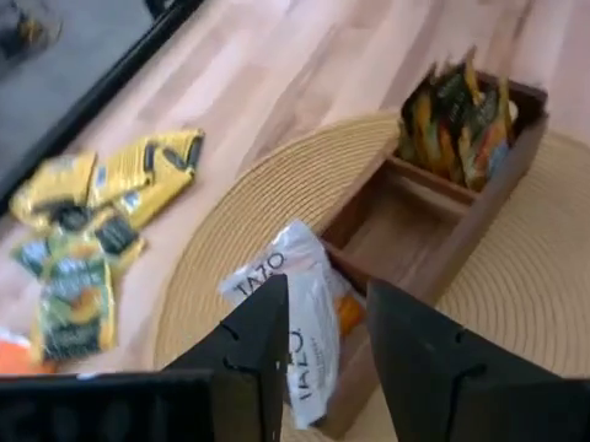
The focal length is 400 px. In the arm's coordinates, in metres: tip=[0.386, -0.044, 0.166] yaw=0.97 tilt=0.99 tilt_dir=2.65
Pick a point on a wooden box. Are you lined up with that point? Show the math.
Wooden box: at (408, 222)
Going straight down, the gripper lands at: (354, 403)
Offset right in the image ~ 0.048 m
Offset up in the image ~ 0.121 m
Image right, in the arm's axes = (cos(yaw), sin(yaw)) = (cos(0.97), sin(0.97)) = (0.565, 0.825)
Image up, in the arm's axes = (-sin(yaw), cos(yaw)) = (-0.825, 0.565)
Move = offset right * image right + offset up * image up = 0.048 * (0.565, 0.825) + 0.121 * (-0.825, 0.565) = (-0.073, 0.108) m
Goal = tip + move = (0.386, -0.044) + (-0.073, 0.108) = (0.313, 0.064) m
Distance to move = sqrt((-0.073)**2 + 0.108**2) = 0.130 m
Lined up (within 0.02 m)? 0.130 >= 0.02, so no
